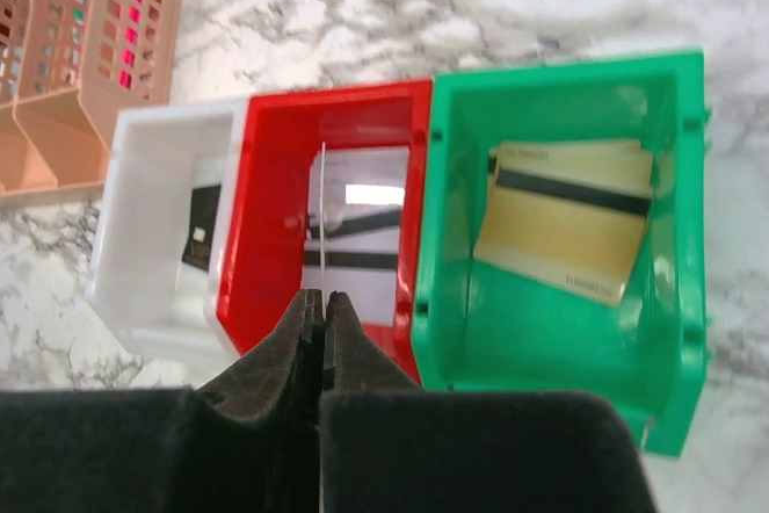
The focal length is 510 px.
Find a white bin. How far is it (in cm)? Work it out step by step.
Location: (152, 295)
Opposite edges: (160, 357), (170, 107)
Apparent span = √((170 - 160)² + (357 - 107)²) = 250 px
Physical span ≈ 18.0 cm
Distance from the camera = focal length · physical span / apparent span = 510 · 18.0 / 250 = 36.7 cm
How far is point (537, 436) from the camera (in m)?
0.031
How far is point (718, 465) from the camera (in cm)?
24.8
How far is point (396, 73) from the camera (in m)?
0.367
